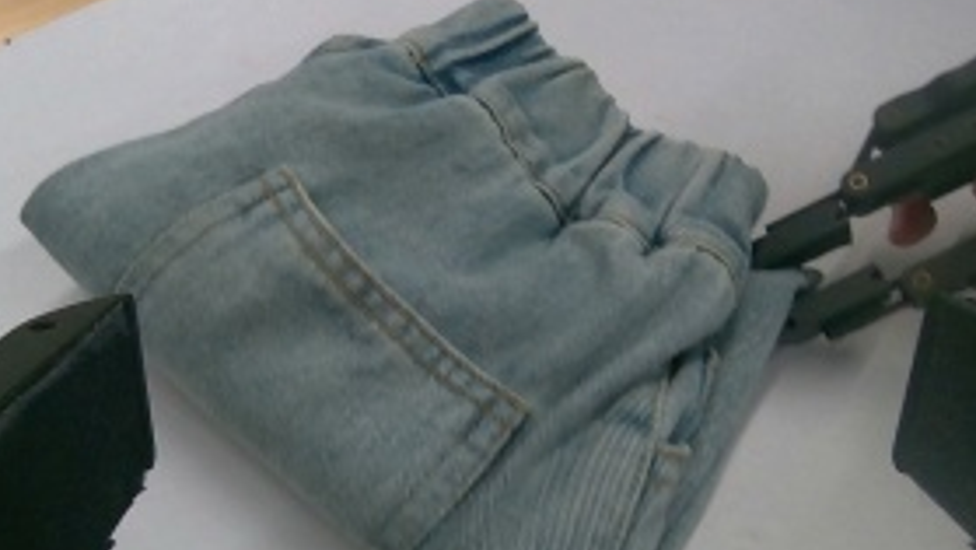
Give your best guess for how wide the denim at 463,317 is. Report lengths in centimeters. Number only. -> 17.5
